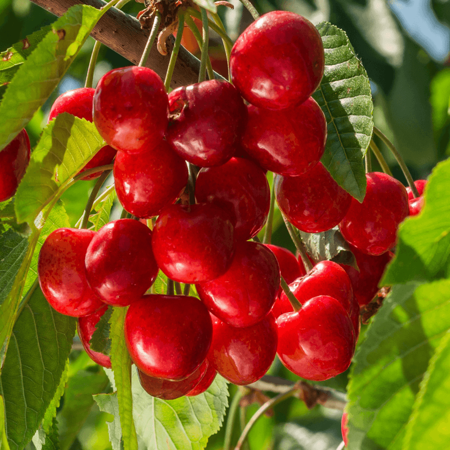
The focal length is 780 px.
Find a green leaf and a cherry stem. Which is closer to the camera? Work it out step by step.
Green leaf: pixel (344, 111), depth ≈ 19.9 cm
Cherry stem: pixel (398, 160), depth ≈ 24.4 cm
Comparison: 19.9 < 24.4
Closer to the camera: green leaf
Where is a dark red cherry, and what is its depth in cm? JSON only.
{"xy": [278, 60], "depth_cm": 17.2}
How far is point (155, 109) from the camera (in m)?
0.17
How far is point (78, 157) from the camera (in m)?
0.19
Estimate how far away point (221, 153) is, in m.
0.18
